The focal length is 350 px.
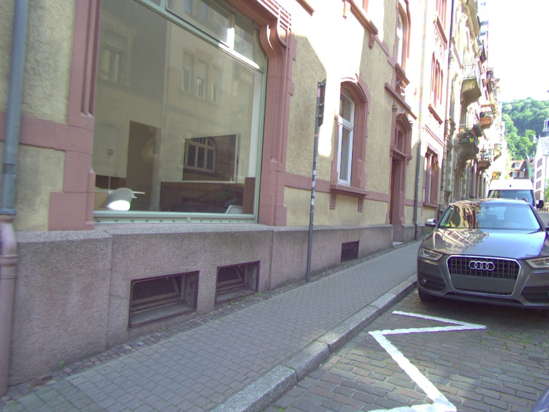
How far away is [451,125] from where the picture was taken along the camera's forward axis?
631 inches

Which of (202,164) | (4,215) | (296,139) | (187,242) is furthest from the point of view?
(202,164)

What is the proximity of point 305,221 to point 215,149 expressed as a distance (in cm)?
293

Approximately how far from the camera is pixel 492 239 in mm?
4399

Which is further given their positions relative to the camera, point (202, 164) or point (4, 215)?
point (202, 164)

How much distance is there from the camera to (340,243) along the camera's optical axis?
6866mm

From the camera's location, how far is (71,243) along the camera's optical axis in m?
2.85

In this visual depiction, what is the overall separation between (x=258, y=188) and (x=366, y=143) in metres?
3.76

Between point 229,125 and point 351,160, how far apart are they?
9.53 feet

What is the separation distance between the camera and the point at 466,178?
22.8 m

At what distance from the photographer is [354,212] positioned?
303 inches

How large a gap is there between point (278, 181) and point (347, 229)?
247cm

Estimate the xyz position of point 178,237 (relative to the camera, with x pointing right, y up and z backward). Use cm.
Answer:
(-100, -32, -370)

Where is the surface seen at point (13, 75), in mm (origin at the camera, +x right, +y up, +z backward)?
(-1841, 892, -2552)

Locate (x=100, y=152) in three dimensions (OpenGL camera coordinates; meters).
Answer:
(-3.80, 1.13, -7.82)

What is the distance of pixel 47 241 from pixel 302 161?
3.95m

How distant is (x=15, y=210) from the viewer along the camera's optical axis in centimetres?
259

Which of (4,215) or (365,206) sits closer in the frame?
(4,215)

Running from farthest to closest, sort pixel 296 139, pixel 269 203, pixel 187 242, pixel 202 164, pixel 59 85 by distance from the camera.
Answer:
pixel 202 164, pixel 296 139, pixel 269 203, pixel 187 242, pixel 59 85

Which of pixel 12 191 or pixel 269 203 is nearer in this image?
pixel 12 191

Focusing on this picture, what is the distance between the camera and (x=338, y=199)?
7.00m

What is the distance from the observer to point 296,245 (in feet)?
18.2

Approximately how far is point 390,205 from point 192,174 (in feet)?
17.7
